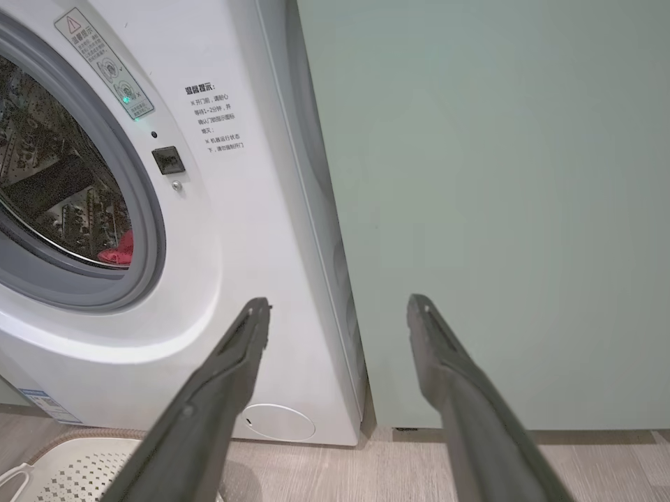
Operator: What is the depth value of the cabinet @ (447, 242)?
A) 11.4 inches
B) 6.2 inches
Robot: A
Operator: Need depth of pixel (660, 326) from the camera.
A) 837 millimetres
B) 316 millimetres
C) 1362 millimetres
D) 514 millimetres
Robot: B
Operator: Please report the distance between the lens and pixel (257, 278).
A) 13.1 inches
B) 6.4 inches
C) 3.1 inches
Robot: A
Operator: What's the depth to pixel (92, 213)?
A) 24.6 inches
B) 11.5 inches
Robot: A
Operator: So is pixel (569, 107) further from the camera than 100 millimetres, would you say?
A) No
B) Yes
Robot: B
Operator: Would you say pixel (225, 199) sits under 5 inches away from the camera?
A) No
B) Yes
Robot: A
